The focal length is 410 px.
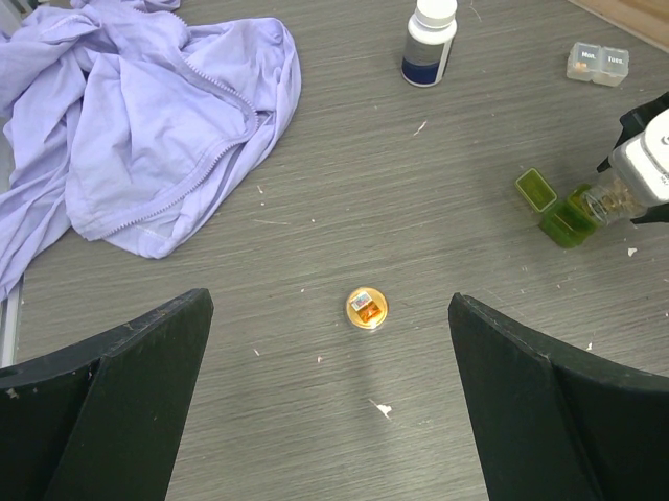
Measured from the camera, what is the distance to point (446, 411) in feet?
1.121

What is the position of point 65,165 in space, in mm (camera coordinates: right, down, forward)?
(-255, -82, 384)

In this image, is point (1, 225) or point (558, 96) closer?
point (1, 225)

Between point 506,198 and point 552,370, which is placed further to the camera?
point 506,198

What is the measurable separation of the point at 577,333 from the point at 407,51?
12.97 inches

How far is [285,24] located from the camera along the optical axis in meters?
0.511

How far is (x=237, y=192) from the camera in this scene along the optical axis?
42.5 cm

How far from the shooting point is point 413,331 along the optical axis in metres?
0.367

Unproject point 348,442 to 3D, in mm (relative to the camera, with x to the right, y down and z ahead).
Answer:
(11, 157, 336)

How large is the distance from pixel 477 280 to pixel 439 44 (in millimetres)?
240

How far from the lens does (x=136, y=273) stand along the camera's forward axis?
0.396 meters

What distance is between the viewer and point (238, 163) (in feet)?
1.364

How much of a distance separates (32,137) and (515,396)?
1.438 feet

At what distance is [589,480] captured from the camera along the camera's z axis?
7.2 centimetres

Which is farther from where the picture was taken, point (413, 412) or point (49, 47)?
point (49, 47)

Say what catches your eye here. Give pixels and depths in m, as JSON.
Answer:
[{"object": "gold cap", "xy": [366, 308], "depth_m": 0.361}]

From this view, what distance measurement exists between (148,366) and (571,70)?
1.722 ft

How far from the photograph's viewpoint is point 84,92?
0.391m
